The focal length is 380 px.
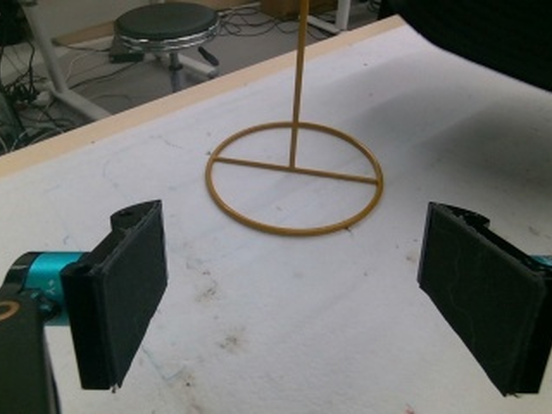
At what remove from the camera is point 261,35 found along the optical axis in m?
2.330

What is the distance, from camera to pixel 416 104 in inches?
17.68

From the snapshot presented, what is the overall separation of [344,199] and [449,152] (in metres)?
0.134

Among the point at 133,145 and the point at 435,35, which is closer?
the point at 435,35

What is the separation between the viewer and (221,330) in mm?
236

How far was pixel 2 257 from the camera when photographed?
0.271m

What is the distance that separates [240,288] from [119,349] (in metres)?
0.188

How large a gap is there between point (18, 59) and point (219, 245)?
232.6cm

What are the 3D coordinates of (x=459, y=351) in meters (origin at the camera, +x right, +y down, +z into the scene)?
(0.111, 0.087, 0.231)

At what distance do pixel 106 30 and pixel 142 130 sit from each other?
2.293m

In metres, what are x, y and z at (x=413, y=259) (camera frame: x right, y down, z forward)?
(0.101, 0.039, 0.282)

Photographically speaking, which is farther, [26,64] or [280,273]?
[26,64]

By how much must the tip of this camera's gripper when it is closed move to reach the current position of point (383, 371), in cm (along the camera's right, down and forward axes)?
(5.9, 8.9, 10.7)

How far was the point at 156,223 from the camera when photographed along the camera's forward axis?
0.093 meters

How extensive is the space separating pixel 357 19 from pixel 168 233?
2630 millimetres

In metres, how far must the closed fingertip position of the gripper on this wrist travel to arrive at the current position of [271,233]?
0.182

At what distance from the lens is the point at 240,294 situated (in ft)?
0.836

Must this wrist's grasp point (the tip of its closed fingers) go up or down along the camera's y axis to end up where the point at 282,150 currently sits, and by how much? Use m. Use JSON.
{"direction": "up", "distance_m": 0.063}

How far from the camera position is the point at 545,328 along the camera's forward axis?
0.067m

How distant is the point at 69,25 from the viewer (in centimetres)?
166.5

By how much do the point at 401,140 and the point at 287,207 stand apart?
15.8 centimetres

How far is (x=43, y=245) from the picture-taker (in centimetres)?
28.0

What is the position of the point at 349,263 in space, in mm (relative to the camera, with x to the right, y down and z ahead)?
(53, 41, 277)

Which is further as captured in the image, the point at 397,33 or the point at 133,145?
the point at 397,33

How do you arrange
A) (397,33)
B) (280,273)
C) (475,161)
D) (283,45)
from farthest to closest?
(283,45)
(397,33)
(475,161)
(280,273)

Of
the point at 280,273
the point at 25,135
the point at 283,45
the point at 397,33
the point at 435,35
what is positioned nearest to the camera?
the point at 280,273

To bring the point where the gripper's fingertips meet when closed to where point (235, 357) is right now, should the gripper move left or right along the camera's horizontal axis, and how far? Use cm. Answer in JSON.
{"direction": "left", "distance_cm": 2.8}
